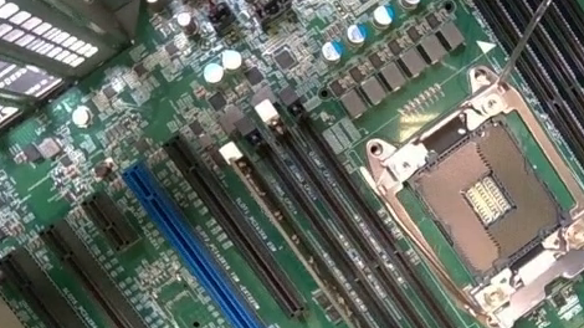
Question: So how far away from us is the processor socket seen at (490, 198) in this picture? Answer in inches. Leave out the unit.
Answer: 8.6

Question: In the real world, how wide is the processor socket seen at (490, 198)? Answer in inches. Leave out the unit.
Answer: 3.0

